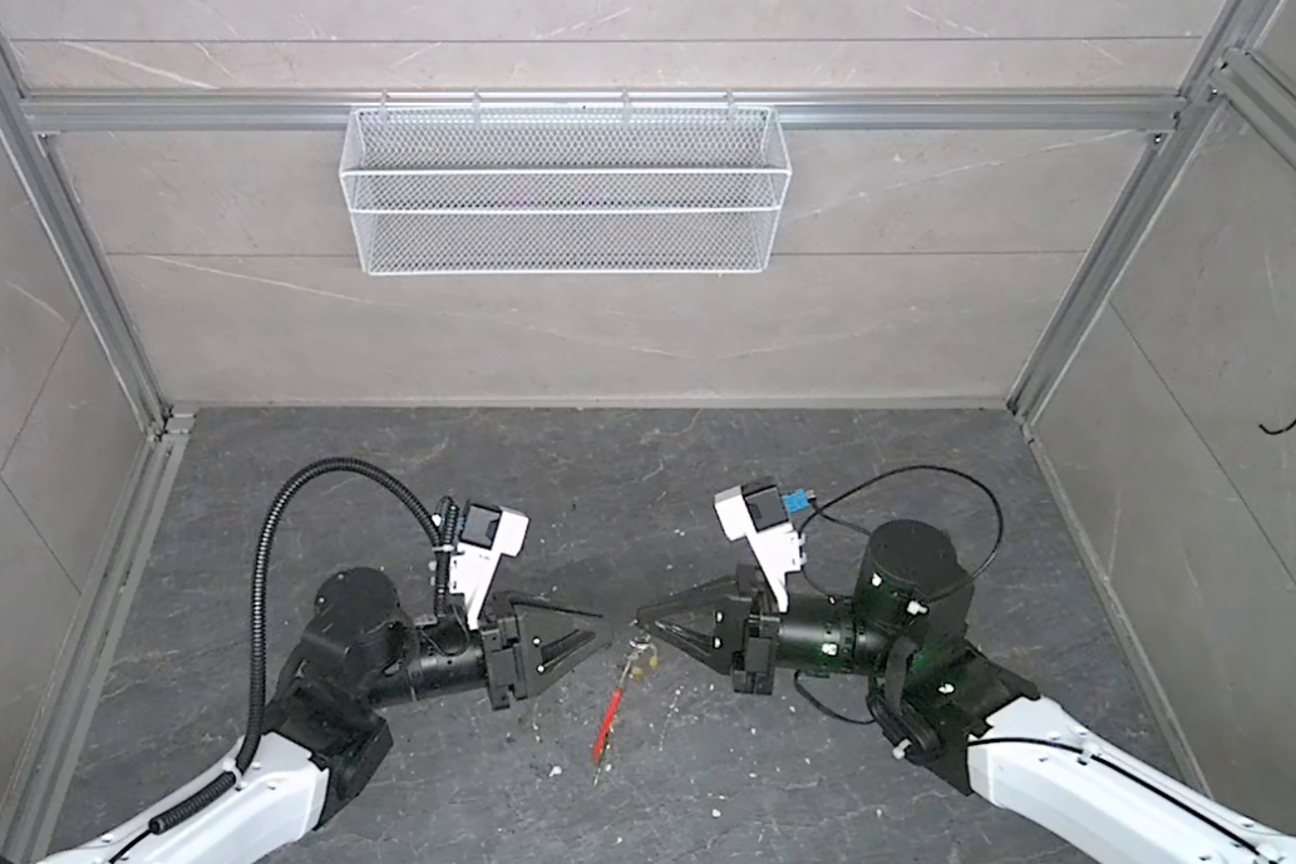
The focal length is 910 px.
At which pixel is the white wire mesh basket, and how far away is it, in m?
(513, 211), 0.948 m
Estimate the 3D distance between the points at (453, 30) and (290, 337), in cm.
44.9
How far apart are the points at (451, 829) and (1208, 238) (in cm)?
97.0
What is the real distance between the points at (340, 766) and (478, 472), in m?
0.59
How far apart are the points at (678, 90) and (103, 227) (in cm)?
67.0
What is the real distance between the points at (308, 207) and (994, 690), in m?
0.83
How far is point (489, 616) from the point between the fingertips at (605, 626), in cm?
10.0
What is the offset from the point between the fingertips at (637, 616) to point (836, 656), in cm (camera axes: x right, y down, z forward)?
14.3, 2.5, -3.0
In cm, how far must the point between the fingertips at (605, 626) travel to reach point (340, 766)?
22.5
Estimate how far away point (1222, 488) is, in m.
0.94
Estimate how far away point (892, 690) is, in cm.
62.3
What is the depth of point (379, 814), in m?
0.89
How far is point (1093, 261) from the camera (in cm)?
107.5
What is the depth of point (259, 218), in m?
1.04
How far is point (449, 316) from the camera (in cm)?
115.8
